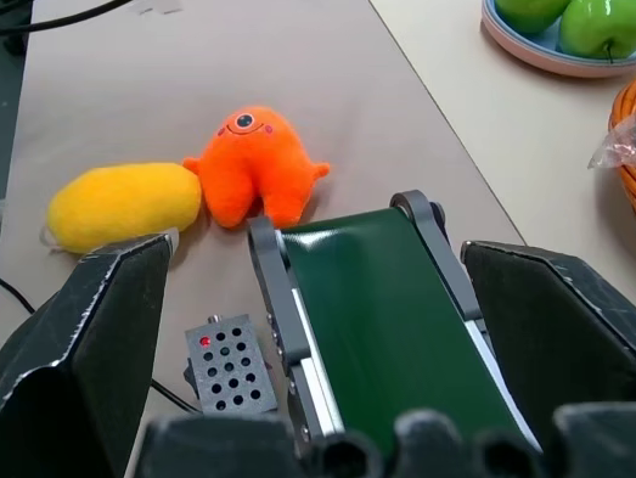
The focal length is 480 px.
Relative to the camera, pixel <578, 33> sits at a depth of 46.3 cm.
From the look of it, pixel <217, 311> is 31.0 cm from the camera.
In this image, the depth of pixel <50, 140> is roughly 39.2 cm.
From where the picture was taken, pixel <364, 78> is about 47.9 cm away.
The camera sees pixel <477, 164> at a depth of 41.9 cm.
Seen from the camera, of pixel <185, 330> and pixel <567, 181> the further one is pixel <567, 181>.
A straight line from pixel <567, 181> to pixel <364, 78> would be 20.8 cm long.
